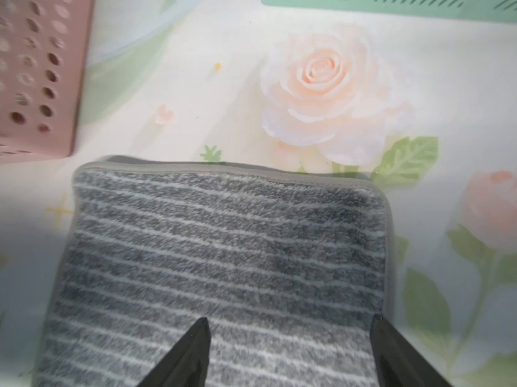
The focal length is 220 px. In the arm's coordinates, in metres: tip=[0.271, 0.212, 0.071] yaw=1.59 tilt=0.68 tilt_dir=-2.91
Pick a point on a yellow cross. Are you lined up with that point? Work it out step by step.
Yellow cross: at (60, 211)
Spot straight below the gripper: (297, 295)
Offset right in the picture ~ -0.202 m
Offset up in the picture ~ 0.056 m
Picture right, in the arm's axes = (cos(yaw), sin(yaw)) = (cos(1.59), sin(1.59)) = (-0.019, 1.000)
Picture up, in the arm's axes = (-sin(yaw), cos(yaw)) = (-1.000, -0.019)
Move = offset right * picture right + offset up * picture up = -0.202 * (-0.019, 1.000) + 0.056 * (-1.000, -0.019) = (-0.052, -0.203) m
New position = tip + move = (0.271, 0.212) + (-0.052, -0.203) = (0.219, 0.009) m
Distance to move = sqrt((-0.052)**2 + (-0.203)**2) = 0.210 m
Lined up (within 0.02 m)? 0.210 >= 0.02, so no
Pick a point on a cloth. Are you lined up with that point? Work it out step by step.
Cloth: at (260, 250)
Spot straight below the gripper: (297, 295)
Offset right in the picture ~ -0.025 m
Offset up in the picture ~ 0.027 m
Picture right, in the arm's axes = (cos(yaw), sin(yaw)) = (cos(1.59), sin(1.59)) = (-0.019, 1.000)
Picture up, in the arm's axes = (-sin(yaw), cos(yaw)) = (-1.000, -0.019)
Move = offset right * picture right + offset up * picture up = -0.025 * (-0.019, 1.000) + 0.027 * (-1.000, -0.019) = (-0.027, -0.026) m
New position = tip + move = (0.271, 0.212) + (-0.027, -0.026) = (0.244, 0.186) m
Distance to move = sqrt((-0.027)**2 + (-0.026)**2) = 0.037 m
Lined up (within 0.02 m)? 0.037 >= 0.02, so no
